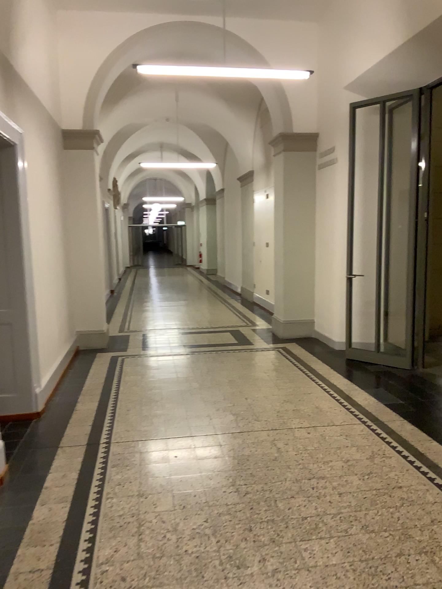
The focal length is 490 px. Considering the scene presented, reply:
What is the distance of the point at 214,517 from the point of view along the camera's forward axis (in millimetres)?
2709

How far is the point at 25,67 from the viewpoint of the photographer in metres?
4.36

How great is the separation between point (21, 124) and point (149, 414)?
2684mm

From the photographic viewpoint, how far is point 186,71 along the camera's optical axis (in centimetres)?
414

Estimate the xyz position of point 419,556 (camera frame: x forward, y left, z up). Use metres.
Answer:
(2.37, -0.97, -1.31)

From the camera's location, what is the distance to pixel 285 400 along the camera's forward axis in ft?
15.1

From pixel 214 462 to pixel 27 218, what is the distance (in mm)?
2597

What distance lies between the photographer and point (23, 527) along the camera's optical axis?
2.63 meters

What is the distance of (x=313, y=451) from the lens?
138 inches

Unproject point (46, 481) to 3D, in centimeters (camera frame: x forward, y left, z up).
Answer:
(311, 111, -123)

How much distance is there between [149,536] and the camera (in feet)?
8.38

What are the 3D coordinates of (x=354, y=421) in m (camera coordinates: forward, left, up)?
(4.04, -1.12, -1.11)

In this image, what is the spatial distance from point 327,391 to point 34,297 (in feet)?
10.0

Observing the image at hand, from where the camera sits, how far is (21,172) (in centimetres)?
405

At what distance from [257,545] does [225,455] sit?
1.01 m

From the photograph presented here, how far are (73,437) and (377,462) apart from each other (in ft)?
7.41

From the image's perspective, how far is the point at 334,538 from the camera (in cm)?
252
